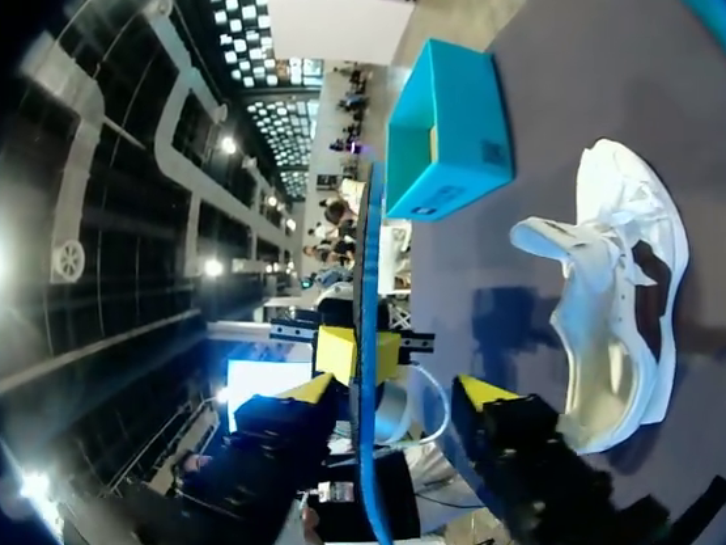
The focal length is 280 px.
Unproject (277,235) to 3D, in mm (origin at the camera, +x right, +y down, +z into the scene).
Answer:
(-2537, -1095, 7865)

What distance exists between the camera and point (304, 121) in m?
6.77

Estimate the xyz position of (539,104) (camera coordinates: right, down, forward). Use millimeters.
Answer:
(258, -260, 296)

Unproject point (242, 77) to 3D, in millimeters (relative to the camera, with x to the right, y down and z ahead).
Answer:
(-3390, -5104, 5483)

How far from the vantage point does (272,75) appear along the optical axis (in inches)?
219.09

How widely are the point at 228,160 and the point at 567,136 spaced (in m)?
8.29

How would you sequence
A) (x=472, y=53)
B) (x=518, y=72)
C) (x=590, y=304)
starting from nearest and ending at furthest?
1. (x=590, y=304)
2. (x=518, y=72)
3. (x=472, y=53)

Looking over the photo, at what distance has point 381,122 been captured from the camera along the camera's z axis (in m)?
5.01

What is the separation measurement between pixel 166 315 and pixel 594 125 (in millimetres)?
6562

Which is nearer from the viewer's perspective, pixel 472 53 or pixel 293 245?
pixel 472 53

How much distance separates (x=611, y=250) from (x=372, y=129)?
639.2 centimetres

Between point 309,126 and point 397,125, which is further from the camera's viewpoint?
point 309,126

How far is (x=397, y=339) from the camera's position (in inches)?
6.01

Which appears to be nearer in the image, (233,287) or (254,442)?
(254,442)

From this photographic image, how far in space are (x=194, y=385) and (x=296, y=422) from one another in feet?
23.85

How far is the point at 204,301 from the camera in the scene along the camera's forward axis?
6196 mm

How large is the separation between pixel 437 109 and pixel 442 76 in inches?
3.30

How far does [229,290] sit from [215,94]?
5434 millimetres

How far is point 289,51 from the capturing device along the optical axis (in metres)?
4.25

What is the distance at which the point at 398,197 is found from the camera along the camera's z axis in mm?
733

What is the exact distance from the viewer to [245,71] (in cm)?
522.7

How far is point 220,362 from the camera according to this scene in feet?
21.13

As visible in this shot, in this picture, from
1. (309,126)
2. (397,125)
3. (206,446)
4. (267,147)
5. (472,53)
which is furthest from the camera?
(267,147)
